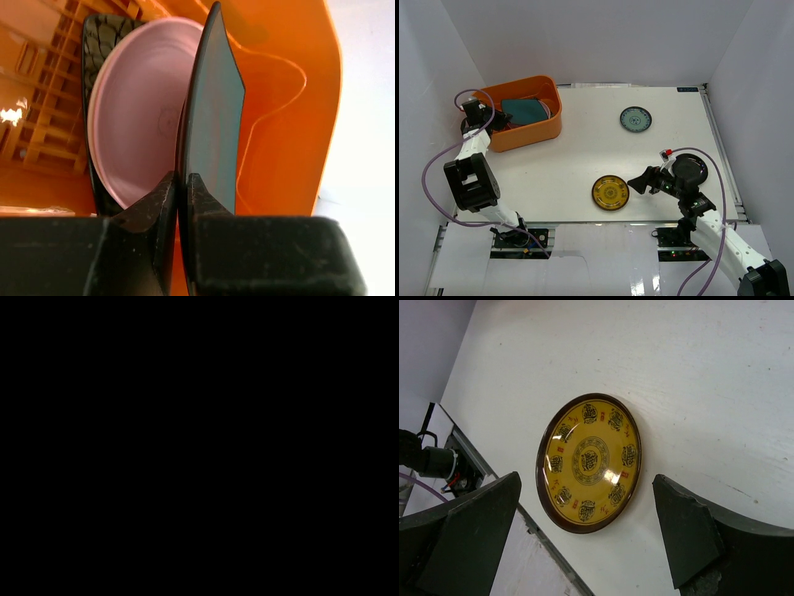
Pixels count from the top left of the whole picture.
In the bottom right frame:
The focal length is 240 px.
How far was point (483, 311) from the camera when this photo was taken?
0.598m

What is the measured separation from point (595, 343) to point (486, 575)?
0.917 feet

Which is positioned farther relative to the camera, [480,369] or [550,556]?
[480,369]

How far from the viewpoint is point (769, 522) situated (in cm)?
15.9

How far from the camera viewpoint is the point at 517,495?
0.144m

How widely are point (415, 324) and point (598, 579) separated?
75.2 centimetres

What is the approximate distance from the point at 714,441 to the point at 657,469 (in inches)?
2.10

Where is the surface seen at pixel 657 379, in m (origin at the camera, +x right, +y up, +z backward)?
(0.059, 0.071, -0.236)

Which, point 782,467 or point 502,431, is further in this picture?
point 502,431

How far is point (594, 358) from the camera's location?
11.85 inches

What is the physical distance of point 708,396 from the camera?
201mm

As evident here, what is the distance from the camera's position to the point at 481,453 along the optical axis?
18.04 inches

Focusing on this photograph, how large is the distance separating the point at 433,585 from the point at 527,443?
299 mm

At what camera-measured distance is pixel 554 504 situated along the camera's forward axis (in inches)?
11.20

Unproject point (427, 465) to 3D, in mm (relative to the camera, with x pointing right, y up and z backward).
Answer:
(-319, -25, -451)

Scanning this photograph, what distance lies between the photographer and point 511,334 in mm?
469

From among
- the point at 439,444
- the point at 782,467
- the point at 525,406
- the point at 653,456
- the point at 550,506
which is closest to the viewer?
the point at 782,467
